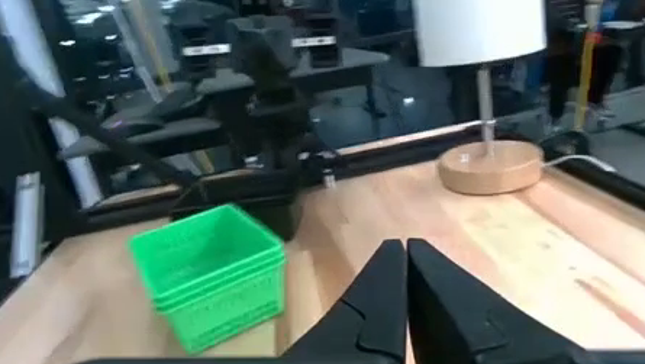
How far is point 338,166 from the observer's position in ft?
2.56

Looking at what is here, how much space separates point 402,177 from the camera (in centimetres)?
72.1

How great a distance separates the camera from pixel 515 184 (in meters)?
0.59

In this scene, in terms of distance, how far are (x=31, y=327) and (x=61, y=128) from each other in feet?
1.12

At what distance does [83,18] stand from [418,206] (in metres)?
3.49

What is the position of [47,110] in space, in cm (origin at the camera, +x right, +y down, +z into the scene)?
(-38.5, -10.0, 69.2)

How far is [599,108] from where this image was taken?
125.36 inches

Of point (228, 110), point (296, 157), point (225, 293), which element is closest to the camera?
point (225, 293)

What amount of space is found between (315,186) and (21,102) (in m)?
0.43

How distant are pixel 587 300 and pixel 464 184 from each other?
26.2 centimetres

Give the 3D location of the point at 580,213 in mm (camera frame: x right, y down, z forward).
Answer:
(289, 36, 501)

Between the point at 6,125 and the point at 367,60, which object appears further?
the point at 367,60

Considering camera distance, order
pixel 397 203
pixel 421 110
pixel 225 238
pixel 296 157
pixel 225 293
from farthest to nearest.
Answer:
pixel 421 110 → pixel 296 157 → pixel 397 203 → pixel 225 238 → pixel 225 293

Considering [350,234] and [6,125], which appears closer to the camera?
[350,234]

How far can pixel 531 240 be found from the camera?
1.546ft

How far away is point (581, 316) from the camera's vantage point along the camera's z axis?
35.4 centimetres

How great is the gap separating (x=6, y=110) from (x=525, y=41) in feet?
2.28

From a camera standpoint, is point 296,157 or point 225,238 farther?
point 296,157

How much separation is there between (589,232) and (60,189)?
71.1 centimetres

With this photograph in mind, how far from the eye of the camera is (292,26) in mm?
551

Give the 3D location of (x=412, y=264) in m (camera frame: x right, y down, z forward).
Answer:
(0.017, 0.016, 0.088)

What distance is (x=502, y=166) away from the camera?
0.60 m

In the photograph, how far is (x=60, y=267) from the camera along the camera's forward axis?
64.1 centimetres
